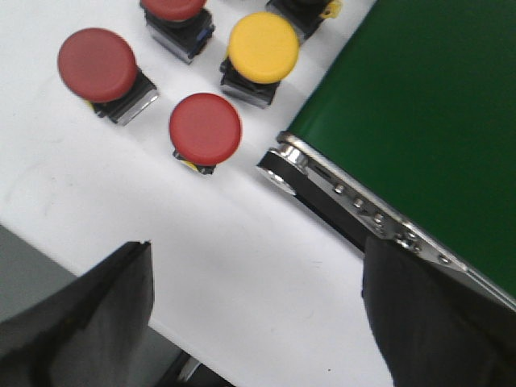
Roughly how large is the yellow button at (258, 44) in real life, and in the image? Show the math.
Real size ≈ 3.8 cm
Opposite edges: (231, 31), (295, 63)
Size in the image = √((295 − 231)² + (63 − 31)²) = 72 px
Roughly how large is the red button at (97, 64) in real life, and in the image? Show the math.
Real size ≈ 3.8 cm
Opposite edges: (69, 36), (125, 92)
Size in the image = √((125 − 69)² + (92 − 36)²) = 79 px
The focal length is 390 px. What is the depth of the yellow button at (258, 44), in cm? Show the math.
Distance from the camera = focal length × real size ÷ size in the image = 390 × 3.8 ÷ 72 = 20.6 cm
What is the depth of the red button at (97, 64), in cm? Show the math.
Distance from the camera = focal length × real size ÷ size in the image = 390 × 3.8 ÷ 79 = 18.8 cm
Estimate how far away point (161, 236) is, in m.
0.272
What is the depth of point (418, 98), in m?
0.226
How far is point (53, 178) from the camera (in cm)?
26.4
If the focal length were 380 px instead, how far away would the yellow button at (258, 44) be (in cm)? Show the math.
Distance from the camera = focal length × real size ÷ size in the image = 380 × 3.8 ÷ 72 = 20.1 cm
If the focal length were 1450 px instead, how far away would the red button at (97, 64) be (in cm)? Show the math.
Distance from the camera = focal length × real size ÷ size in the image = 1450 × 3.8 ÷ 79 = 69.7 cm
